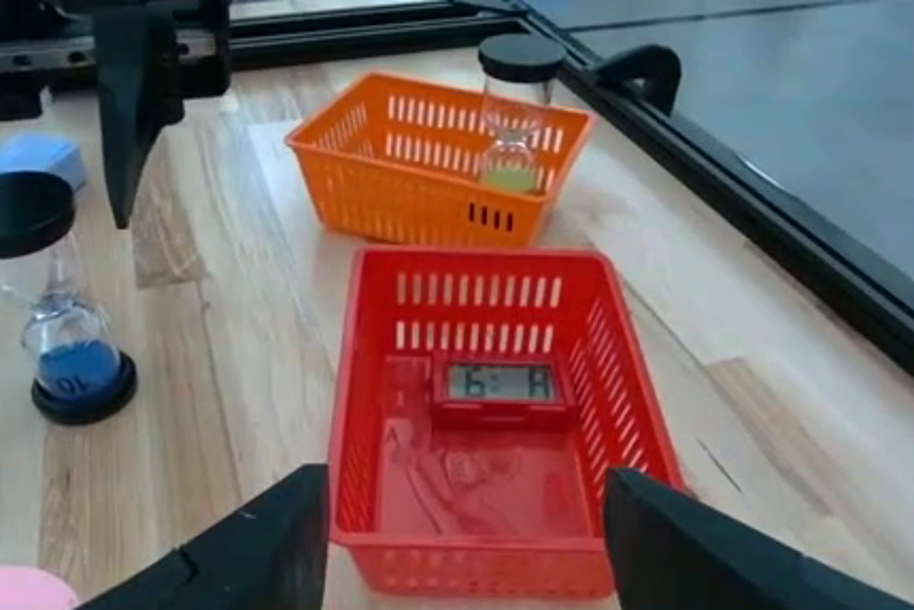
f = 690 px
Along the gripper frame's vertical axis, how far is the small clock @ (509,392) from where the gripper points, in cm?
You'd move 5.8 centimetres down.

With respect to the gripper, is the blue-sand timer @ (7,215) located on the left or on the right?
Left!

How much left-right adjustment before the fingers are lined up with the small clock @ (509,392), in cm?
Probably 3.6 centimetres right.

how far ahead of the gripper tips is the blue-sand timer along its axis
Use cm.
15.3 centimetres or so.

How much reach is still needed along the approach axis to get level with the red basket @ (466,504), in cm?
14.7 centimetres from the fingertips.

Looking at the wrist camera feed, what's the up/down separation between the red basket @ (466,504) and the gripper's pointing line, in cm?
It's 9.0 centimetres down.

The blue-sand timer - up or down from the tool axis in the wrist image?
Head up to aim at the blue-sand timer.

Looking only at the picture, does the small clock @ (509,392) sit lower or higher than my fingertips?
The small clock @ (509,392) is higher in the picture.

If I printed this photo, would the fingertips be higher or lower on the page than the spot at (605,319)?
In the photo, the fingertips appear lower than the spot at (605,319).

